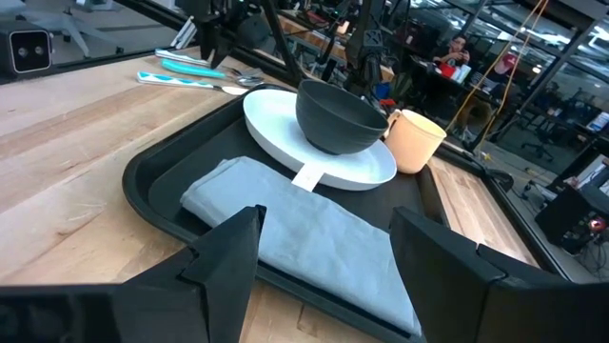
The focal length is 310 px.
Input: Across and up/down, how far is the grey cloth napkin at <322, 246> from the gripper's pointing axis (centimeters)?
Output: 0.8 centimeters right and 11.9 centimeters down
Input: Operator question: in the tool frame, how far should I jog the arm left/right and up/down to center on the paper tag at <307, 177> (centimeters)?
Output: 0.5 centimeters left and 8.1 centimeters down
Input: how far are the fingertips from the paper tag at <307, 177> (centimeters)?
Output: 25.5 centimeters
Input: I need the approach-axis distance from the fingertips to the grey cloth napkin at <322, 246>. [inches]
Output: 6.3 inches
